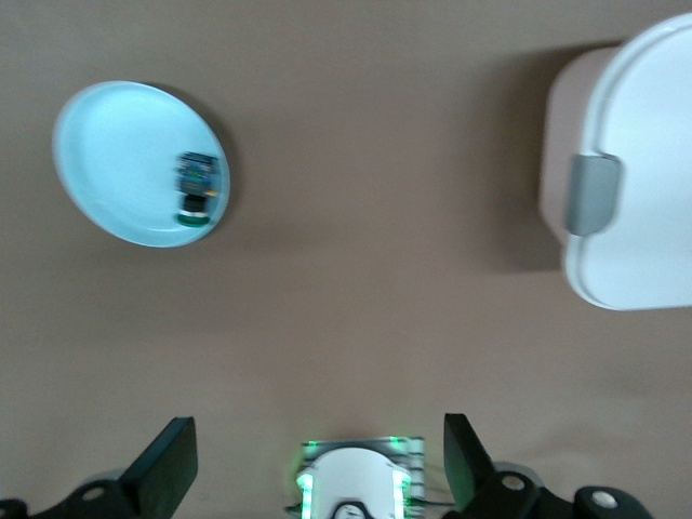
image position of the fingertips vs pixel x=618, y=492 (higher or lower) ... higher
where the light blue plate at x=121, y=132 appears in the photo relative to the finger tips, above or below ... above
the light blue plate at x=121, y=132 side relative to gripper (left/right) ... left
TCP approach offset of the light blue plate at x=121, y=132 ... 0.310 m
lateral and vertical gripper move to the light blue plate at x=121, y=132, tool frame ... 0.241 m to the left, then 0.181 m up
